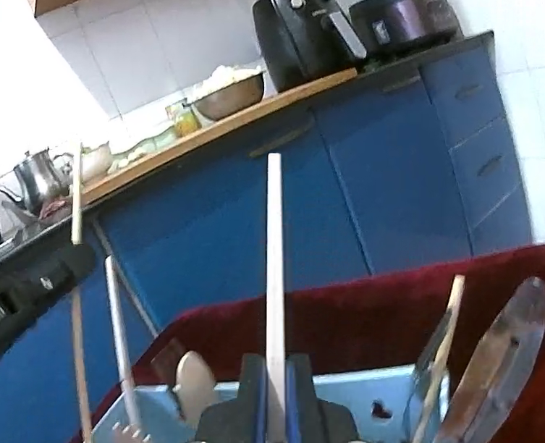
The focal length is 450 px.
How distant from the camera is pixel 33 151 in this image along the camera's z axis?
103.7 centimetres

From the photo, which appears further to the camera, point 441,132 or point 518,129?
point 518,129

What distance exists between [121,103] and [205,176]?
22.11 inches

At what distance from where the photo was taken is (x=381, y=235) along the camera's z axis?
98.2cm

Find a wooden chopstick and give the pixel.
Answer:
[78,346]

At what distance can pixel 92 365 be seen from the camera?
0.660 metres

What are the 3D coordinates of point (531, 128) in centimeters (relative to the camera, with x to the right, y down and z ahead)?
(83.2, -31.4, 123.8)

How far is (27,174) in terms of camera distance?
0.952 meters

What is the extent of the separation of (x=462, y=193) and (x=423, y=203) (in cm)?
17.4

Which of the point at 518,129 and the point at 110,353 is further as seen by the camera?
the point at 518,129

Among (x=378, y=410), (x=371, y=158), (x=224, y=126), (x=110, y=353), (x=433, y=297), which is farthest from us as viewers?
(x=371, y=158)

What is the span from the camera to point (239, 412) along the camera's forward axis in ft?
0.316

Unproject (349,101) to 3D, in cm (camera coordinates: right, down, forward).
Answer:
(16.5, -25.8, 92.0)

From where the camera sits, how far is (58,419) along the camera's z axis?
626 mm

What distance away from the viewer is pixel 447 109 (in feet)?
3.612

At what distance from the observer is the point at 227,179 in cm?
77.8

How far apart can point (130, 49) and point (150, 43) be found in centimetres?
6.5

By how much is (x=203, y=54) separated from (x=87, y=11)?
1.238 feet
